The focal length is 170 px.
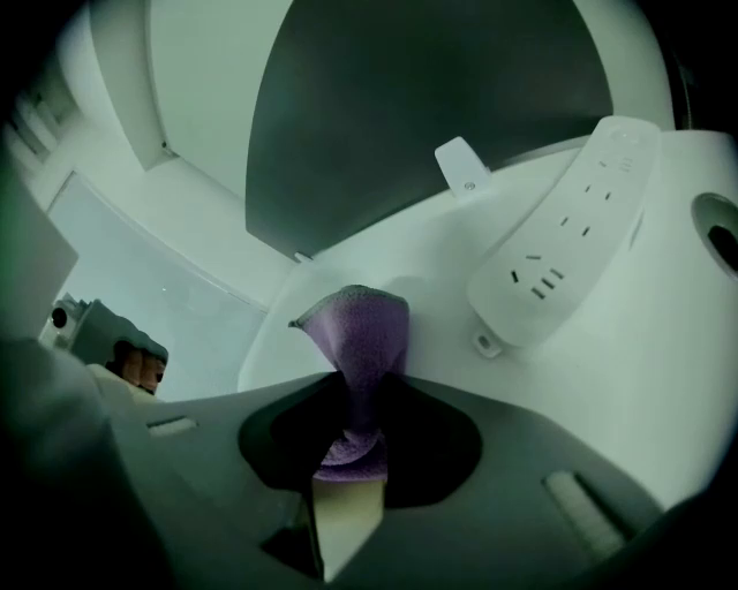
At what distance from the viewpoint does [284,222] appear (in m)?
0.413

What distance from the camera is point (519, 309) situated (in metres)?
0.068

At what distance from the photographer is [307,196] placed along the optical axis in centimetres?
29.4

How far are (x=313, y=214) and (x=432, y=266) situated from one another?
0.291 meters

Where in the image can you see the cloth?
(358, 335)

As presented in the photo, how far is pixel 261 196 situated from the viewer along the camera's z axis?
0.330 meters

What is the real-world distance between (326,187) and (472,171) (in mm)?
215

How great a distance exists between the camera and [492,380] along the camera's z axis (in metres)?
0.082

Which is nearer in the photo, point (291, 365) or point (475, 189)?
point (475, 189)

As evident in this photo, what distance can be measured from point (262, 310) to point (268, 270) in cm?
21.1

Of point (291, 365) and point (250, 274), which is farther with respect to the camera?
point (250, 274)

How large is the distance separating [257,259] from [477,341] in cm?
95.4

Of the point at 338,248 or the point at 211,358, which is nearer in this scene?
the point at 338,248

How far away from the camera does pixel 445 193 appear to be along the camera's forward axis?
201 mm

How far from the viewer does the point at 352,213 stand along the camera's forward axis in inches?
12.13

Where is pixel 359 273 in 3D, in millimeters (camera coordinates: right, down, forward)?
(-11, -27, 271)

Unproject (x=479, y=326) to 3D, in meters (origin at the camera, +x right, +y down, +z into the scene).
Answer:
(0.076, 0.024, 0.105)

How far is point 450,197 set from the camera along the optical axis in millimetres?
190
